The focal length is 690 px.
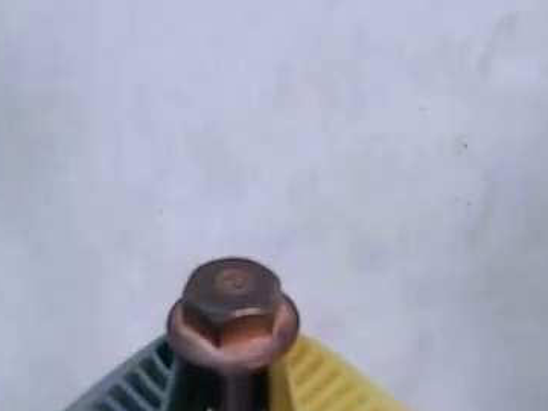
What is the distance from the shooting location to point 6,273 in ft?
0.70

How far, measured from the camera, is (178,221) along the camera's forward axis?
8.33 inches

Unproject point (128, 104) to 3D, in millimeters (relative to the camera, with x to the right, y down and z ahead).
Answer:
(-43, -30, 204)

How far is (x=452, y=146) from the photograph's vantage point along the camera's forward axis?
0.687 ft

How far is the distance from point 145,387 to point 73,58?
125mm

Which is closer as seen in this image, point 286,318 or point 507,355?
point 286,318

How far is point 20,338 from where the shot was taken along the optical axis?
217mm

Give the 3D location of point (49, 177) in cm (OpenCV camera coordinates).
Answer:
(-6.8, -0.8, 20.8)

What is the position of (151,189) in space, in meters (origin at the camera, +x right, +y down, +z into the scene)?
(-0.037, -0.005, 0.209)

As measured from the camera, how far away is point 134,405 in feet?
0.33

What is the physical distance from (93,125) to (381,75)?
0.09 m

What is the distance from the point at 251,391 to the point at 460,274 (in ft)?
0.40

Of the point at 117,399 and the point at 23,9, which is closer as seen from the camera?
the point at 117,399

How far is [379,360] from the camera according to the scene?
0.729 feet

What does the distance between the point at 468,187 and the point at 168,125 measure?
9.3 centimetres

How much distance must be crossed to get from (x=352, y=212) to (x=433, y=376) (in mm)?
62

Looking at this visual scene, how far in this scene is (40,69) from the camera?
202mm

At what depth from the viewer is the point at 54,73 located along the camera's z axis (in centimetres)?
20.2

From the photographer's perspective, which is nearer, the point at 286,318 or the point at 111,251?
the point at 286,318

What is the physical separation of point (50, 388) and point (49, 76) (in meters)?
0.10

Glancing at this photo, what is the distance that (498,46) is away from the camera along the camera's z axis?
0.669 feet
